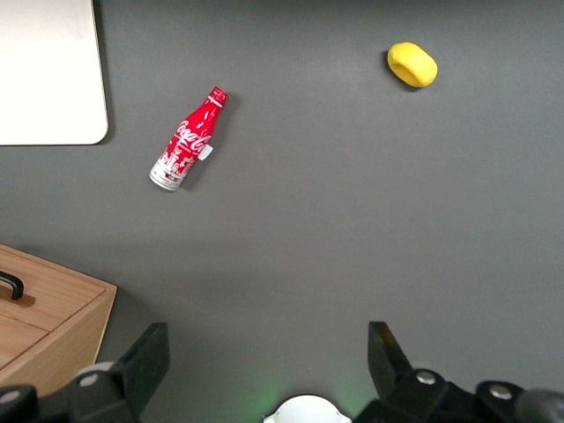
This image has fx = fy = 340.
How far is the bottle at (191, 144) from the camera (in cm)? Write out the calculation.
Real size: about 19.2 cm
Opposite edges: (163, 188), (225, 92)
Apparent size = sqrt((225 - 163)^2 + (188 - 92)^2) = 114 px
Depth = focal length * real size / apparent size = 340 * 19.2 / 114 = 57.3 cm
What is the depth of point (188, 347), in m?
0.677
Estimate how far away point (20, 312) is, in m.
0.503
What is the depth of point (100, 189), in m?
0.614
